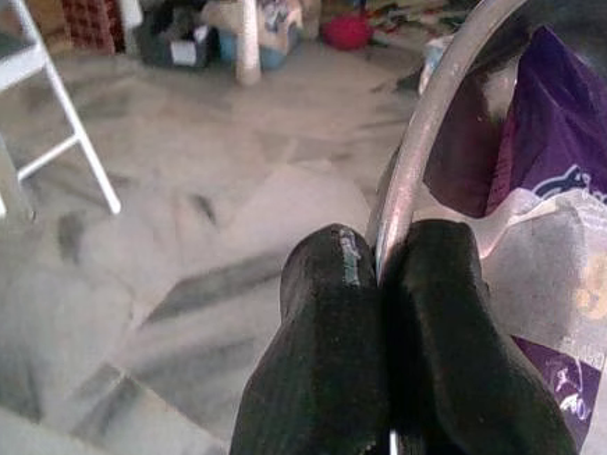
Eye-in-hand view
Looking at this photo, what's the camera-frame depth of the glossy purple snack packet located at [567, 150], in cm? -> 11.7 cm.
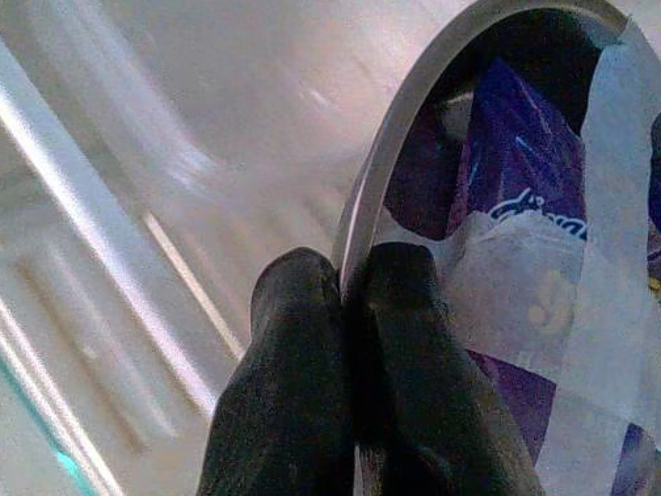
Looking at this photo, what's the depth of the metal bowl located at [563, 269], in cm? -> 12.4 cm.
